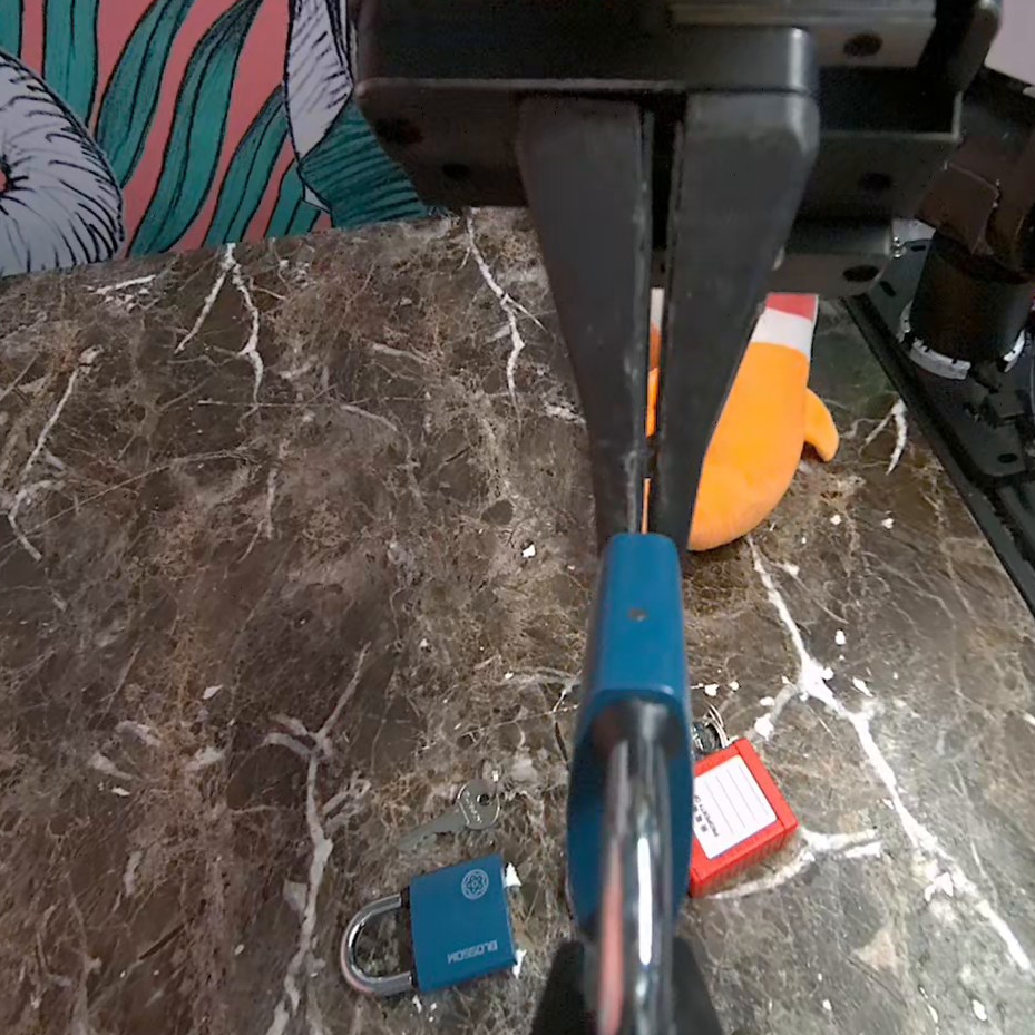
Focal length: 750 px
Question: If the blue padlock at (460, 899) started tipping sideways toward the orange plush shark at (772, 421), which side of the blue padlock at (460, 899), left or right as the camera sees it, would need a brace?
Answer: right

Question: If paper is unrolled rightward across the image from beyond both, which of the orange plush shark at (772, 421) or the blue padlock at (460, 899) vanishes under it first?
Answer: the blue padlock

